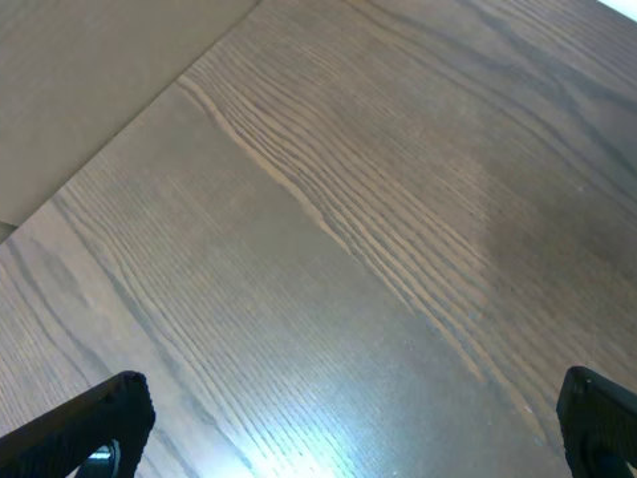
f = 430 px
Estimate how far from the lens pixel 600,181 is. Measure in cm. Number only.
36.4

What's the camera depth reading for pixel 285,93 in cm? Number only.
46.9

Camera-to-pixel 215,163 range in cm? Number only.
46.5

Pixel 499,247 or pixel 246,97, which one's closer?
pixel 499,247

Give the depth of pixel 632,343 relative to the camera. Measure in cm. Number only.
32.4

